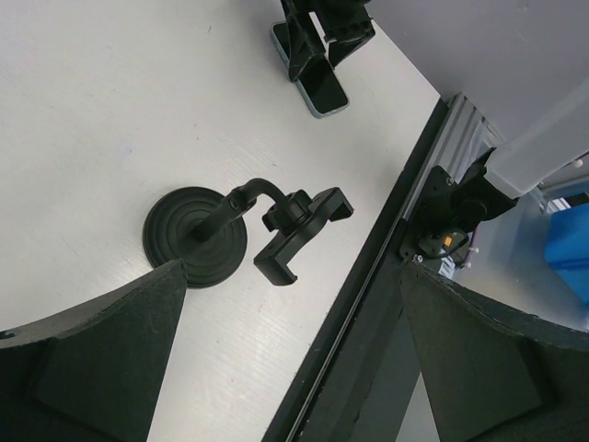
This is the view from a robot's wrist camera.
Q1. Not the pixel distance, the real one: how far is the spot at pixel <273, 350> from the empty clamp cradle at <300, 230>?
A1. 235 millimetres.

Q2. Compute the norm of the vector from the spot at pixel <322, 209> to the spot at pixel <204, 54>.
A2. 331 millimetres.

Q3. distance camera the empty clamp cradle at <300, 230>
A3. 225 millimetres.

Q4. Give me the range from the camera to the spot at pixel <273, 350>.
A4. 413 millimetres.

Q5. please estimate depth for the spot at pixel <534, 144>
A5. 386 millimetres.

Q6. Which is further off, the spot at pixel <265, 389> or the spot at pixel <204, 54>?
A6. The spot at pixel <204, 54>.

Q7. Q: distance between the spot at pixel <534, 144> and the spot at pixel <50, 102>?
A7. 507 millimetres.

